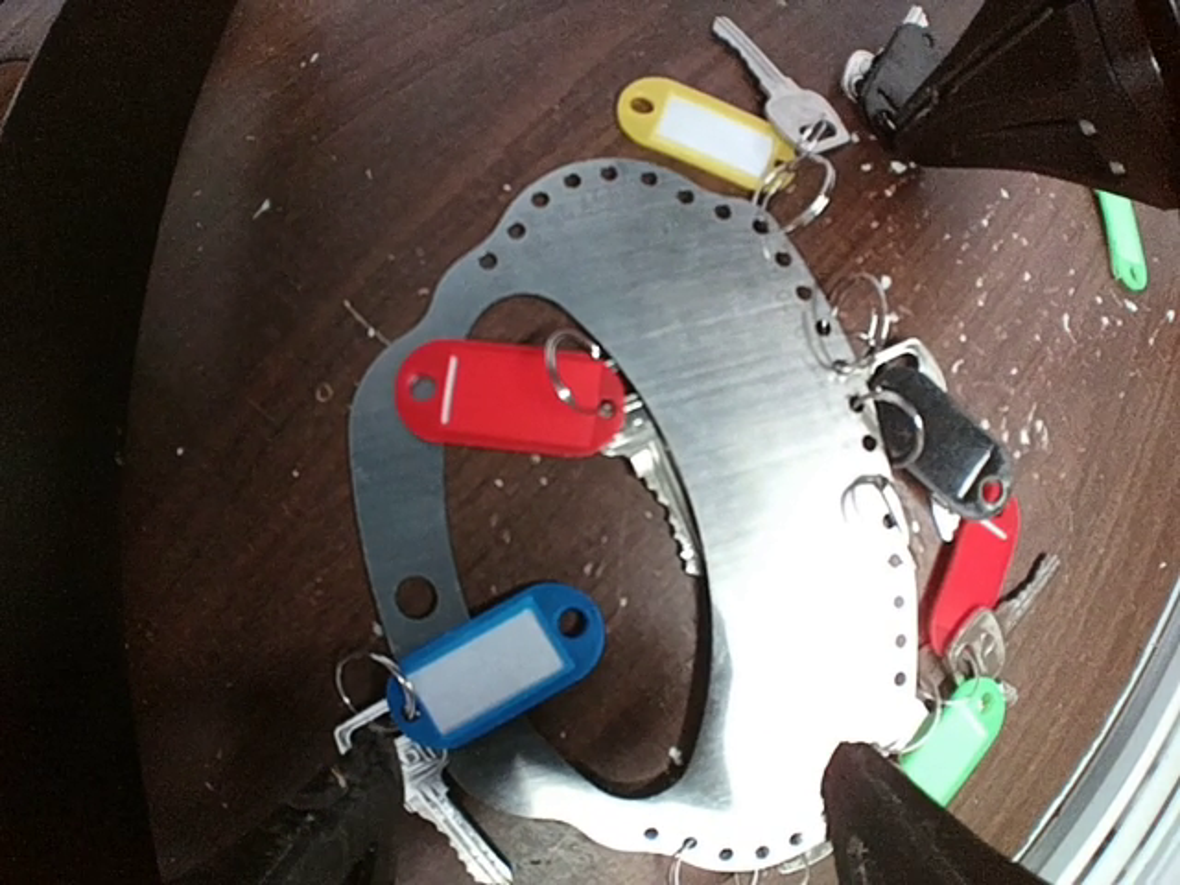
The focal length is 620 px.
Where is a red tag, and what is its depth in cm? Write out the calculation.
Location: (476, 395)
Edges: (398, 386), (623, 409)
Span in the image = sqrt((623 - 398)^2 + (409 - 386)^2) = 226 px
Actual span ≈ 4.8 cm
Distance from the camera = focal length * actual span / span in the image = 620 * 4.8 / 226 = 13.2 cm
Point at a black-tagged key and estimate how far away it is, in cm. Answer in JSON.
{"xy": [965, 469], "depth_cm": 13.8}
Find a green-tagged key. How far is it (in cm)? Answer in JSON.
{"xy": [955, 736], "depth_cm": 13.3}
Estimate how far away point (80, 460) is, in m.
0.086
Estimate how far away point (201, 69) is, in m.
0.107
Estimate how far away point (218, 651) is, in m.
0.115
